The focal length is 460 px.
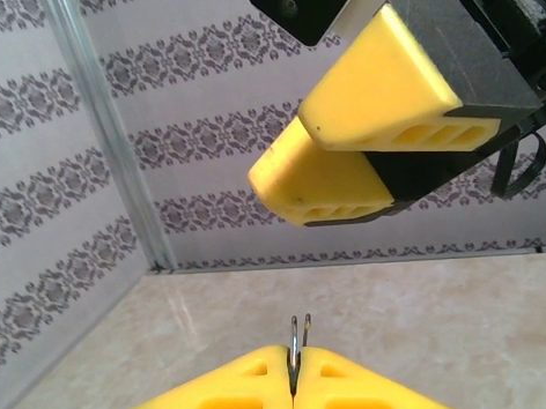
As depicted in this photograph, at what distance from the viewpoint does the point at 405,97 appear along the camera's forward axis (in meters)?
0.118

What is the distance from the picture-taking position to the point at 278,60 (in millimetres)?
674

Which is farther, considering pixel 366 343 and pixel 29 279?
pixel 29 279

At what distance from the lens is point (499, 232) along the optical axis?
669 mm

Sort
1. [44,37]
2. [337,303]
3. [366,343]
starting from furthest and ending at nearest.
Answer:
1. [44,37]
2. [337,303]
3. [366,343]

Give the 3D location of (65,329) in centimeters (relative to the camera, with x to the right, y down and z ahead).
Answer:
(-31.6, 19.2, 70.1)

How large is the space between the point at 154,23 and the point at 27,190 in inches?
12.39

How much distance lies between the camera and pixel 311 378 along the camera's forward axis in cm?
7.7

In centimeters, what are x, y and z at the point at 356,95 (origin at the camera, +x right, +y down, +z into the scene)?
(2.3, -2.9, 12.2)

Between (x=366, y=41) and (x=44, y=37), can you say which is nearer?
(x=366, y=41)

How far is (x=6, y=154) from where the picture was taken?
2.118ft

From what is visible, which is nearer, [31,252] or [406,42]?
[406,42]

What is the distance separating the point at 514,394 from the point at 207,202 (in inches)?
22.45

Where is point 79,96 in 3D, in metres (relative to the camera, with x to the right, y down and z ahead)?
(-0.324, -0.181, 0.773)

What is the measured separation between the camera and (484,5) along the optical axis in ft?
0.511

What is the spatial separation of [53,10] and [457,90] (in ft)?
2.543

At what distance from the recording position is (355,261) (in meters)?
0.775

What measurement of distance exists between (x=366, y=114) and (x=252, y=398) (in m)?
0.079

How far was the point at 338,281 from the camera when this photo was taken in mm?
642

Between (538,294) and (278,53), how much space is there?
469 mm

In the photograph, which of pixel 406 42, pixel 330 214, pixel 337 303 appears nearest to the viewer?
pixel 406 42

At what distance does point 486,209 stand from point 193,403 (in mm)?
677

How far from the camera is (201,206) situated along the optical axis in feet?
2.732
